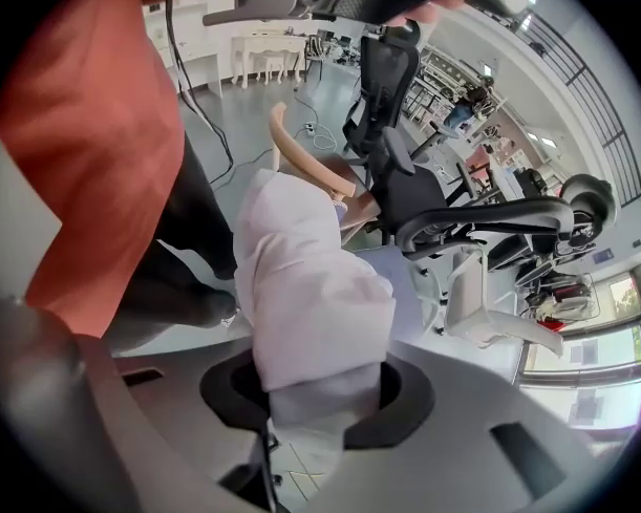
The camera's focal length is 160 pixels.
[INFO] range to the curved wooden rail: 313 millimetres
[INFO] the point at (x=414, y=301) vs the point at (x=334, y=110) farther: the point at (x=334, y=110)
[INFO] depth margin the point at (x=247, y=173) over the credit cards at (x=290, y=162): not in frame
